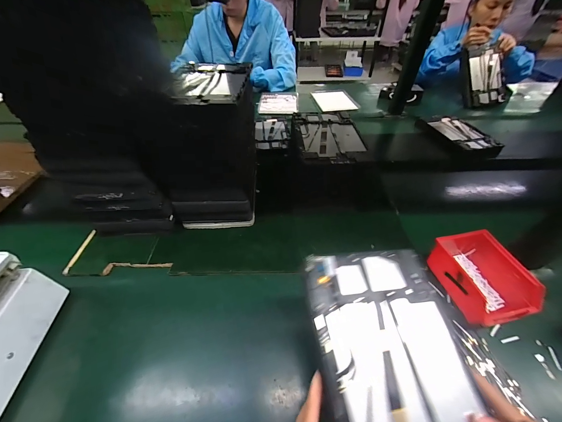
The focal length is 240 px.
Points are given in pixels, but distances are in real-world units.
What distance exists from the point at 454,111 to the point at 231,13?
123.3 centimetres

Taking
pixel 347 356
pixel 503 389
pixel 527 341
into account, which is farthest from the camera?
pixel 527 341

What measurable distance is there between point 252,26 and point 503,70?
1272 mm

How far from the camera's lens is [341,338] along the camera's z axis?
24.3cm

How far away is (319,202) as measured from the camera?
0.588m

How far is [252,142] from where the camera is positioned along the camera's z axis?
0.595 metres

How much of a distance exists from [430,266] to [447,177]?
631 mm

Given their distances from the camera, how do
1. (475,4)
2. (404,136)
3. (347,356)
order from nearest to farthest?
(347,356)
(404,136)
(475,4)

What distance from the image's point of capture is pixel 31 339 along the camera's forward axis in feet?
1.169

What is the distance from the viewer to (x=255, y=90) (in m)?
1.196

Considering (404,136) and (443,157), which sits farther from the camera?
(404,136)

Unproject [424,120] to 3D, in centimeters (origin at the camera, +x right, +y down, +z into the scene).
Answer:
(58.6, -36.8, 96.4)

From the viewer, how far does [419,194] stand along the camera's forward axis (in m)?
1.096

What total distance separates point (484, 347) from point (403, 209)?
0.930m

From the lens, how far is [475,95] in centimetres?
113.2

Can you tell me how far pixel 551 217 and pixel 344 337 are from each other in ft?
2.510

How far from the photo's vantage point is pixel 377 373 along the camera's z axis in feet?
0.752

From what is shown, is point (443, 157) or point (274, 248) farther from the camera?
point (443, 157)

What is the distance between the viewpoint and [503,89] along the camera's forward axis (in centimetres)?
116.7

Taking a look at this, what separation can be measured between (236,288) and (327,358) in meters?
0.242

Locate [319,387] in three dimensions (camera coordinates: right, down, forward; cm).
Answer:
(3.7, 16.7, 22.4)

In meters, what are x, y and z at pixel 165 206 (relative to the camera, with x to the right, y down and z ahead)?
(-0.233, -0.008, 0.478)

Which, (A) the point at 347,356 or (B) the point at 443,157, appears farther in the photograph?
(B) the point at 443,157
